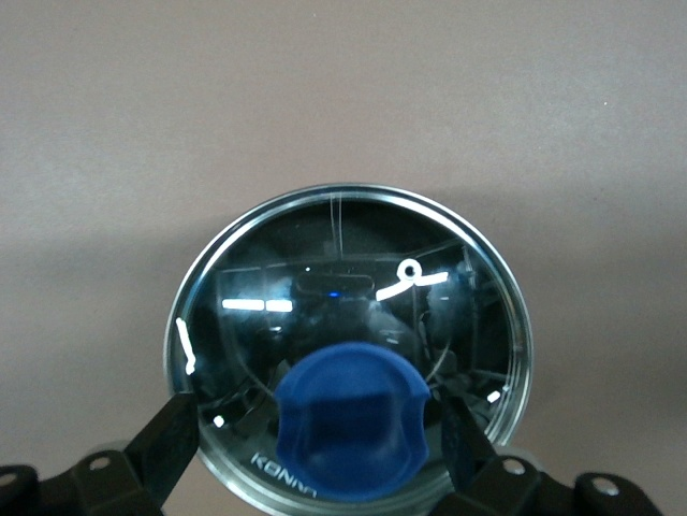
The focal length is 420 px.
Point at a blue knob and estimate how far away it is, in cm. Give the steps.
Position in the image: (351, 400)
Endpoints: (280, 422), (422, 422)
Apparent span = 422 - 280 = 142 px
True span ~ 5.1 cm
Depth = focal length * true span / apparent span = 420 * 5.1 / 142 = 15.1 cm
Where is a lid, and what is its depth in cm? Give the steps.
Position in the image: (333, 266)
Endpoints: (165, 351), (530, 348)
Apparent span = sqrt((530 - 165)**2 + (351 - 348)**2) = 365 px
True span ~ 17.0 cm
Depth = focal length * true span / apparent span = 420 * 17.0 / 365 = 19.6 cm
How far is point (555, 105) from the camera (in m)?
0.257
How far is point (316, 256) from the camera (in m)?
0.202
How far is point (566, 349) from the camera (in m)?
0.283
